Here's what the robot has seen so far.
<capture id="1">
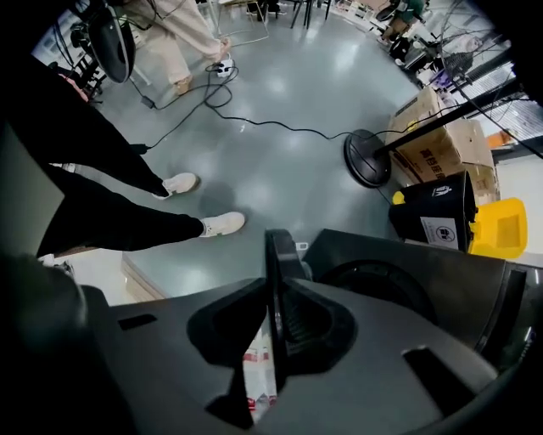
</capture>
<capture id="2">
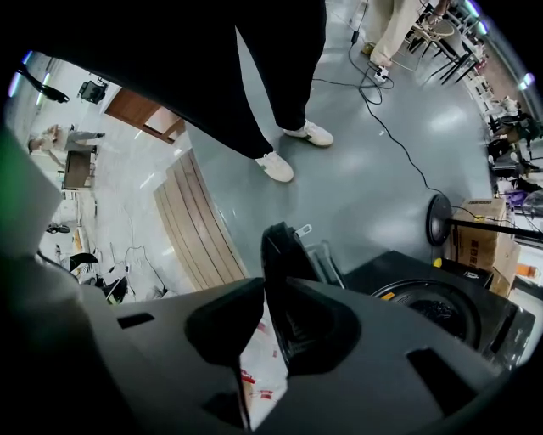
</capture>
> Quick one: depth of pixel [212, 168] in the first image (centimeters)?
65.9
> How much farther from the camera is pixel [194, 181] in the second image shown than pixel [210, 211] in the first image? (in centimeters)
13.2
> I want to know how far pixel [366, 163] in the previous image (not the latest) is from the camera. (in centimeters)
68.3
